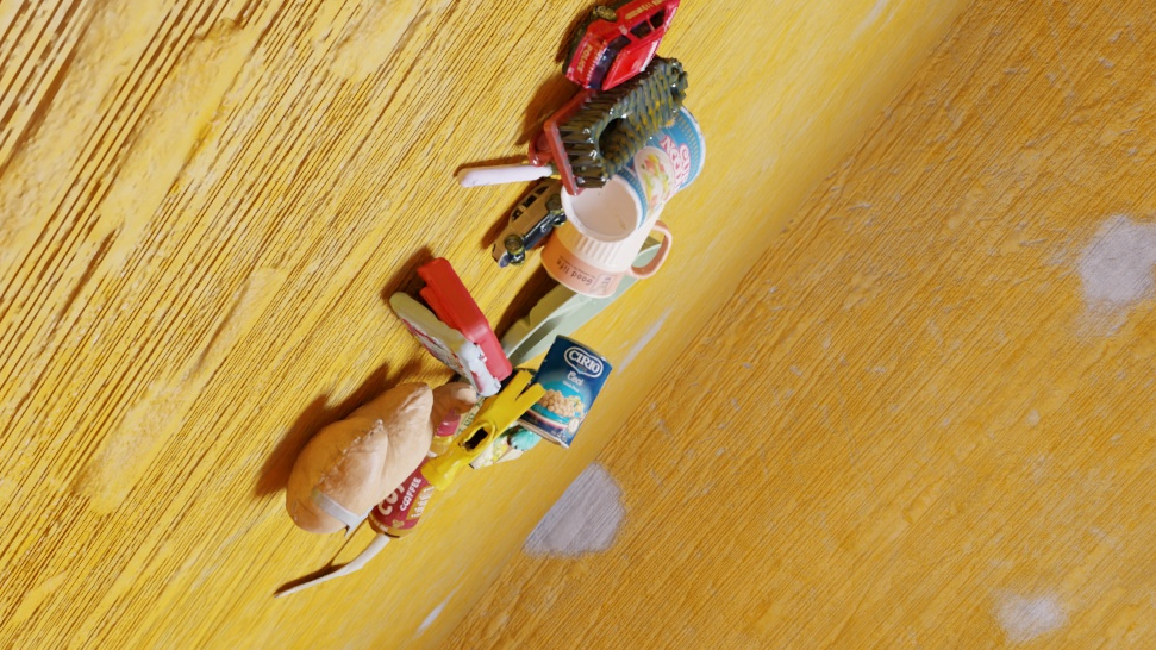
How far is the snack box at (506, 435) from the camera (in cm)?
139.4
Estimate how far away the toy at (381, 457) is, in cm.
96.0
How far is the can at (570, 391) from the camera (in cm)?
123.9
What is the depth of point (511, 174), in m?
0.834
